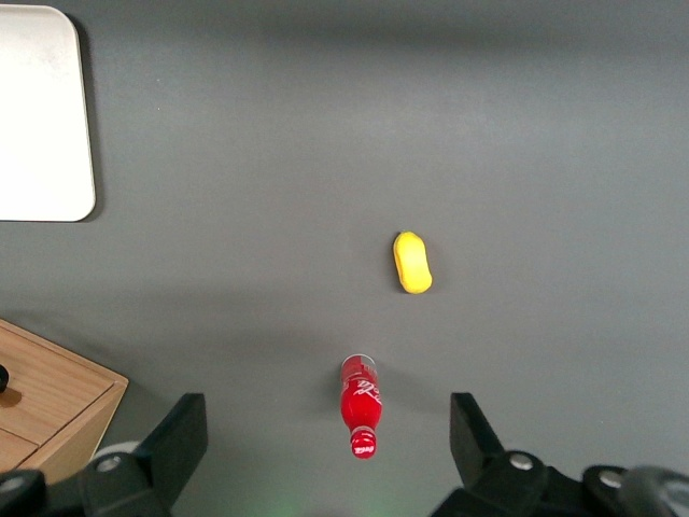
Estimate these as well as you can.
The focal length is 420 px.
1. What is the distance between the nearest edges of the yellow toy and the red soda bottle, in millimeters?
117
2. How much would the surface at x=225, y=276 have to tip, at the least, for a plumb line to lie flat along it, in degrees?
90
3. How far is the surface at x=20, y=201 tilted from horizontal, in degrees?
0
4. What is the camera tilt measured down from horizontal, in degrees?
79
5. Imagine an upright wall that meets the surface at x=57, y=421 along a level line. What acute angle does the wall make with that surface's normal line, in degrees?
89
